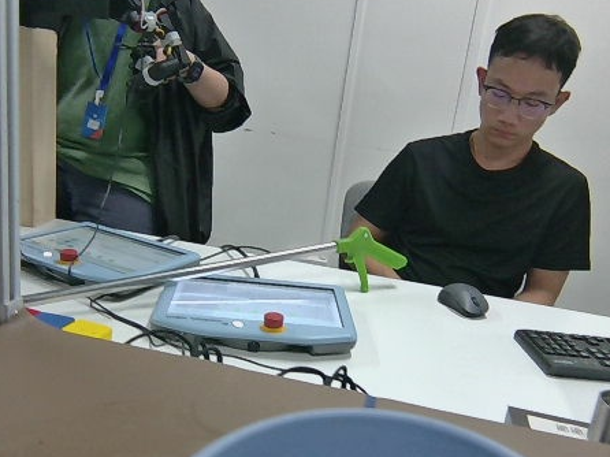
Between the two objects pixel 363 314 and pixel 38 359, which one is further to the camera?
pixel 363 314

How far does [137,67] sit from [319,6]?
4.039 ft

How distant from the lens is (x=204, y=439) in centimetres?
49.1

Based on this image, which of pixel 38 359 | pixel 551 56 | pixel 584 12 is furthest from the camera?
pixel 584 12

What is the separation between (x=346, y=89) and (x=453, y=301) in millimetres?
1456

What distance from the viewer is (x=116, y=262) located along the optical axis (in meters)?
1.071

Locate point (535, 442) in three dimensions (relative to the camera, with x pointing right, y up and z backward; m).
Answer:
(0.203, -0.189, -0.552)

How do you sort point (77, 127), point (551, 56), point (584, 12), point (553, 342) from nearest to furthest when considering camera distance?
point (553, 342) < point (551, 56) < point (77, 127) < point (584, 12)

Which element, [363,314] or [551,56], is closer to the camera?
[363,314]

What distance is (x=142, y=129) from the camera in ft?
5.318

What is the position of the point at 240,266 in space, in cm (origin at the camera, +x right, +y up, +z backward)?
(-10.9, -6.3, -105.9)

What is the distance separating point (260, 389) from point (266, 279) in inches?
19.96

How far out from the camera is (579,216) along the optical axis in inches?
56.56

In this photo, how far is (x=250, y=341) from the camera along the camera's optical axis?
864 millimetres

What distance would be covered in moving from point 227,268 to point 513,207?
2.398ft

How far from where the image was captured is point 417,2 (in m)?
2.354

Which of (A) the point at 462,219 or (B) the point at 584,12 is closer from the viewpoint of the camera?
(A) the point at 462,219

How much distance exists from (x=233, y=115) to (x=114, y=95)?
31.5 centimetres

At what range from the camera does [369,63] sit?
2.423 m

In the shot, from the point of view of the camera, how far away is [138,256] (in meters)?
1.118

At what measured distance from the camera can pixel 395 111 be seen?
244.7cm

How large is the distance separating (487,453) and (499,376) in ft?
2.444

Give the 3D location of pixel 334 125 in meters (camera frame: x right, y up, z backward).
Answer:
(0.114, 0.401, -2.489)
